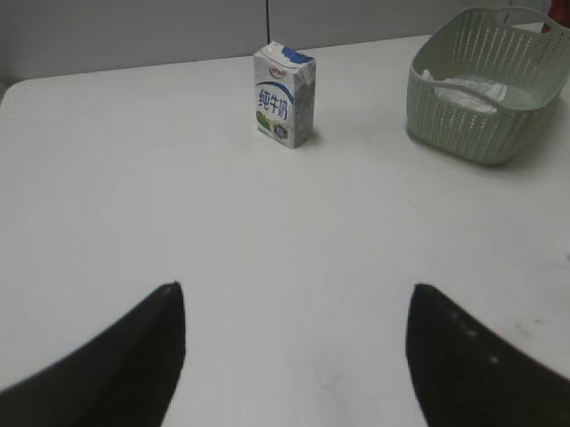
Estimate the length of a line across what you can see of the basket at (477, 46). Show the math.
Real size ≈ 15.5 cm
Edge pixels: (422, 48), (548, 111)
Apparent size = √((548 − 422)² + (111 − 48)²) = 141 px
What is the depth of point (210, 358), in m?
0.359
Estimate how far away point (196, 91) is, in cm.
61.5
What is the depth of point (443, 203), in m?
0.470
